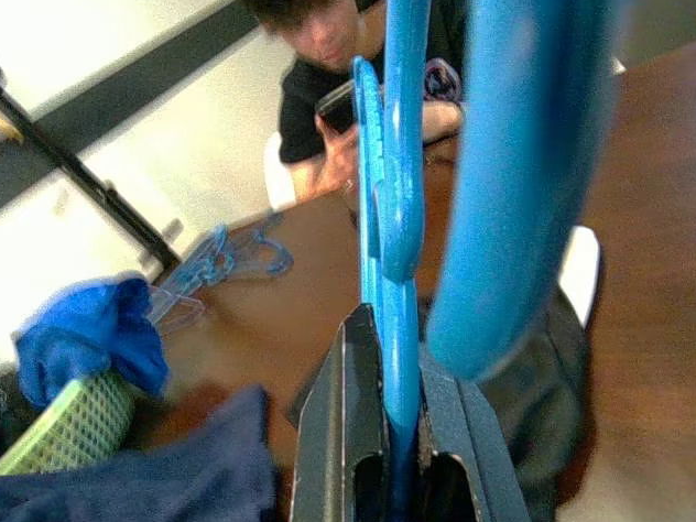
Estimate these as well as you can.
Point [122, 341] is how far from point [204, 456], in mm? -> 186
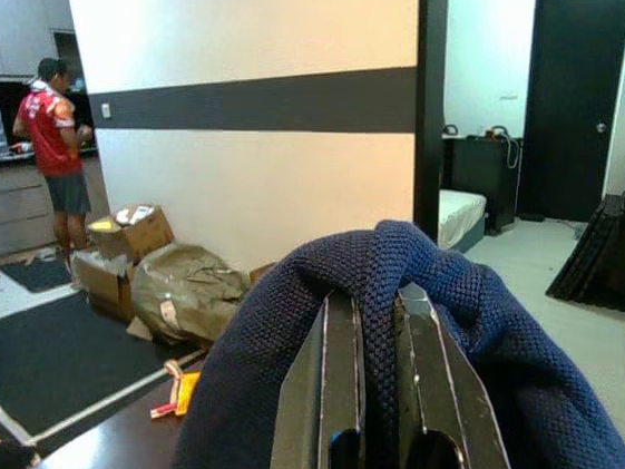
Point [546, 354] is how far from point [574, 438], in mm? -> 16
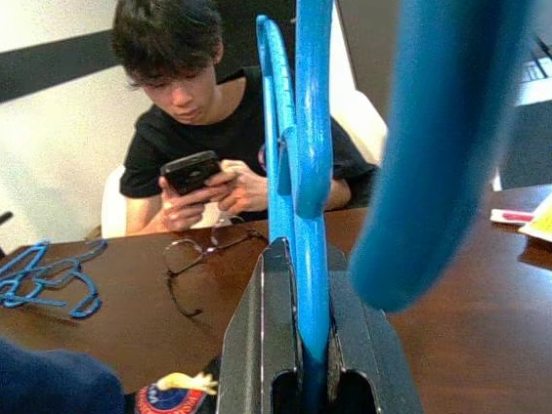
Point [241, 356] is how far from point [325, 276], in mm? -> 20
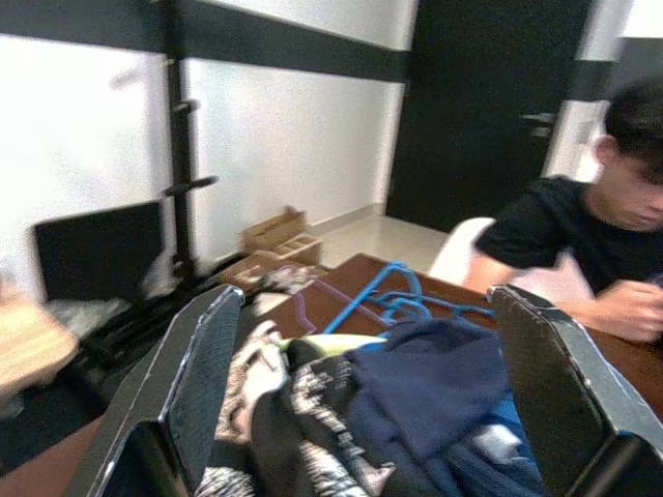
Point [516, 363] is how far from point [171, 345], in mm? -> 74
